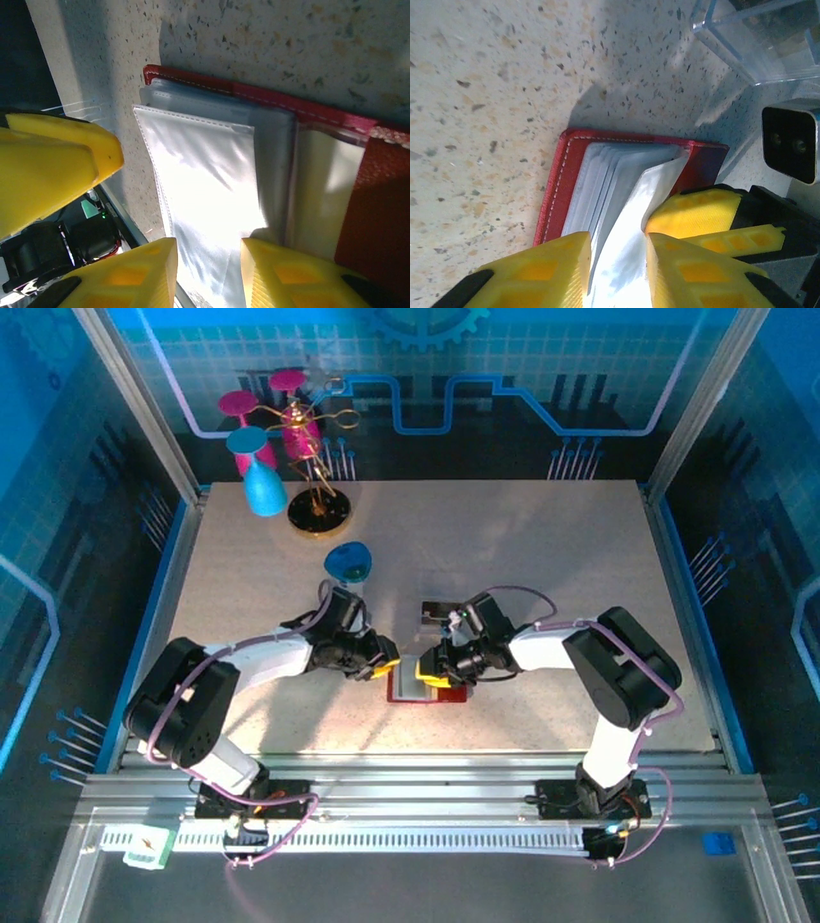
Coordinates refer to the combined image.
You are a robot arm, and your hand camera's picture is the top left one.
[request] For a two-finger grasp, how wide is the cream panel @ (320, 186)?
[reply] I'd say 1.5 cm.
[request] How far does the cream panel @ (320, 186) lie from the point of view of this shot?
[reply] Maybe 6.4 cm.
